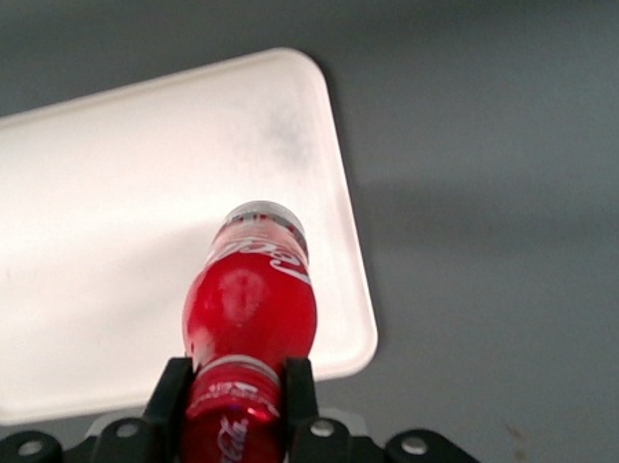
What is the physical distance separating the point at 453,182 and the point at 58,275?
33.6 centimetres

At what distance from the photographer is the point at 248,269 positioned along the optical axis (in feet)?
0.60

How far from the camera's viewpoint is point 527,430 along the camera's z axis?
465 millimetres

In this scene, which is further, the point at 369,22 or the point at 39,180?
the point at 39,180

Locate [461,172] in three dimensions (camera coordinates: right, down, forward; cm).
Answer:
(11.5, -4.6, 41.4)

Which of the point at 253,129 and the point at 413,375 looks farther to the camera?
the point at 413,375

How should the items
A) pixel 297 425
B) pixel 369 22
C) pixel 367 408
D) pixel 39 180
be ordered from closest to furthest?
pixel 297 425
pixel 369 22
pixel 39 180
pixel 367 408

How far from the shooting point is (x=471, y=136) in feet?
1.34

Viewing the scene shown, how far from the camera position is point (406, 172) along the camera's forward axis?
0.41 metres

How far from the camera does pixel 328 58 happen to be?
39.6 centimetres

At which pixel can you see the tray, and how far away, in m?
(68, 234), 0.434 m

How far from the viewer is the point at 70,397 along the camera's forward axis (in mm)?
471

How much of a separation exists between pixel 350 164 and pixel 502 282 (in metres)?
0.15

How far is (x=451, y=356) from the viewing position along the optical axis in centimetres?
45.1

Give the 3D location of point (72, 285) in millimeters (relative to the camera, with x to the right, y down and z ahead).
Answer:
(-205, 47, 445)

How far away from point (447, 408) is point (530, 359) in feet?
0.26

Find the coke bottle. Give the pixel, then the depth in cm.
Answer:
(248, 296), 17.4 cm

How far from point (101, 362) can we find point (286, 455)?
379mm

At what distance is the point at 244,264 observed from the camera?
187 millimetres
